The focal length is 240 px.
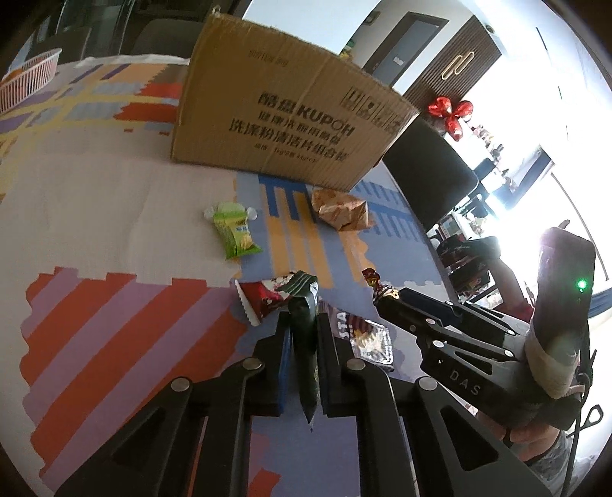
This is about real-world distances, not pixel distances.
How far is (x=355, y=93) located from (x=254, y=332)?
220mm

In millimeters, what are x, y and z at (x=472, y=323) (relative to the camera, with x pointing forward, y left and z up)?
(149, -137, -51)

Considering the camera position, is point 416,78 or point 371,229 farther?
point 416,78

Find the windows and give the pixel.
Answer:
(574,126)

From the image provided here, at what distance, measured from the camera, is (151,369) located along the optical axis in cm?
11.1

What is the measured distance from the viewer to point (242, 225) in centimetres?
18.4

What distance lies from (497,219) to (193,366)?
398.2 centimetres

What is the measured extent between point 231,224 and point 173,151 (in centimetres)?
10.1

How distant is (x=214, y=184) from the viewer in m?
0.210

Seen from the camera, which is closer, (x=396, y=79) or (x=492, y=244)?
(x=492, y=244)

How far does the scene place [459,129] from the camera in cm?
185.2

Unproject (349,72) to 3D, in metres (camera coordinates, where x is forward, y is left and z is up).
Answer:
(0.152, -0.040, 0.162)

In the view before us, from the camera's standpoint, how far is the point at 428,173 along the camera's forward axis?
0.663 meters

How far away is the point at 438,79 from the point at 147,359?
2.897 metres

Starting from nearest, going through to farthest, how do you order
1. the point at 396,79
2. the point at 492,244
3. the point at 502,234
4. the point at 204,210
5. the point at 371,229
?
the point at 204,210
the point at 371,229
the point at 492,244
the point at 396,79
the point at 502,234

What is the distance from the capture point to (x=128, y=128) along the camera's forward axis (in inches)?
7.53

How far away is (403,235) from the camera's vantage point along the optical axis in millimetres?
330

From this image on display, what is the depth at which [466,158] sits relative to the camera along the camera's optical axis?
2.707 meters
